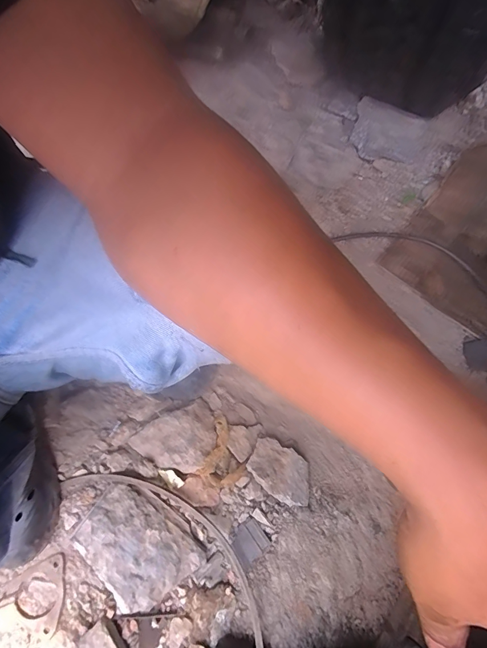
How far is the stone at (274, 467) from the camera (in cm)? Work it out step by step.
Endpoints: (258, 439), (307, 506)
Real size ≈ 12.1 cm
Size in pixels = √((307 - 258)² + (506 - 439)²) = 83 px
Focal length ≈ 360 px
Distance from the camera = focal length · real size / size in pixels = 360 · 12.1 / 83 = 52.5 cm
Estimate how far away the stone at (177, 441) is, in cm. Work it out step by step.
Endpoints: (144, 457), (207, 405)
Real size ≈ 12.4 cm
Size in pixels = √((207 - 144)² + (457 - 405)²) = 82 px
Distance from the camera = focal length · real size / size in pixels = 360 · 12.4 / 82 = 54.4 cm
